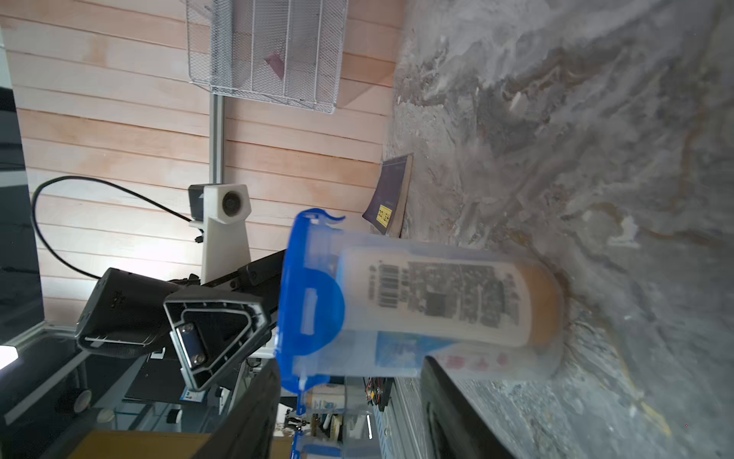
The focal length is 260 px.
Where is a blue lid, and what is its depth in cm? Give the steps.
Location: (302, 279)
Edges: (280, 298), (344, 304)
Span in the image = sqrt((344 - 280)**2 + (304 - 298)**2) = 64 px
Physical span ~ 2.8 cm
Depth = focal length * physical span / span in the image = 260 * 2.8 / 64 = 11.4 cm
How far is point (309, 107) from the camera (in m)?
0.629
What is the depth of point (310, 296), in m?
0.113
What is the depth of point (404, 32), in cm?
52.6
